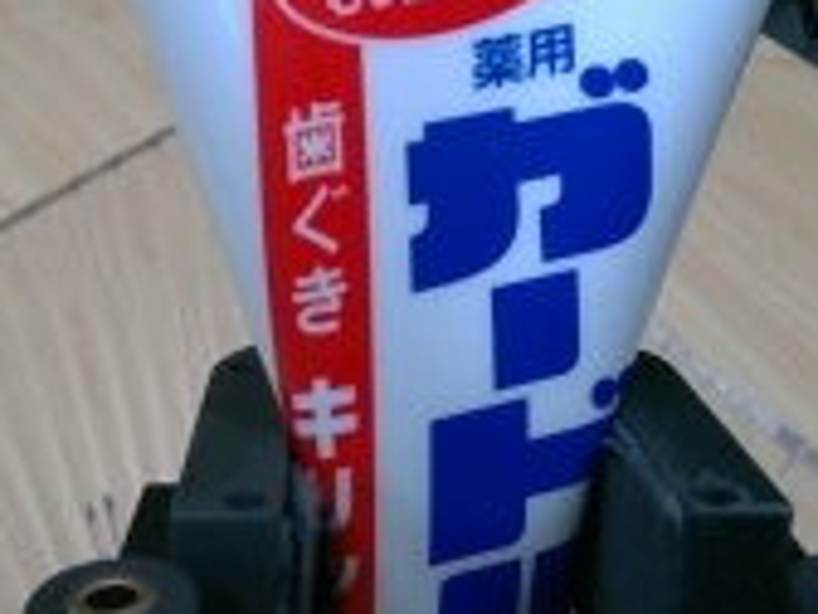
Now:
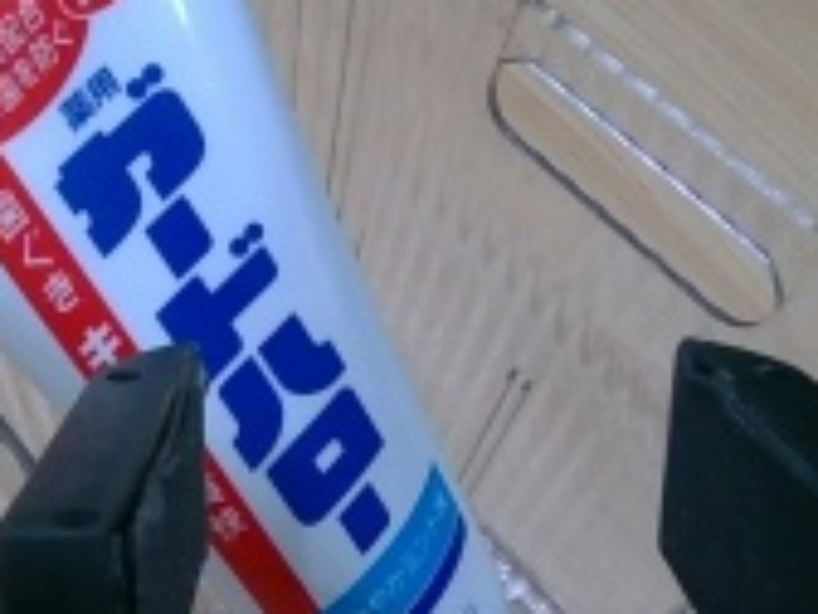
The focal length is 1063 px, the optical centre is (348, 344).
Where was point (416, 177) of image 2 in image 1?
hidden
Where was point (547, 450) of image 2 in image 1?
out of view
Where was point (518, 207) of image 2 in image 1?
hidden
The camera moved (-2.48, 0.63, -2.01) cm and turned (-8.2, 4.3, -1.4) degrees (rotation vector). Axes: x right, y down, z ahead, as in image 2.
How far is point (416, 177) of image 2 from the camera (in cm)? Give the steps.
In image 1: hidden, so can't triangulate
Depth ≈ 18.0 cm
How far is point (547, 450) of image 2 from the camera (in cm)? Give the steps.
In image 1: out of view, so can't triangulate
Depth ≈ 20.8 cm
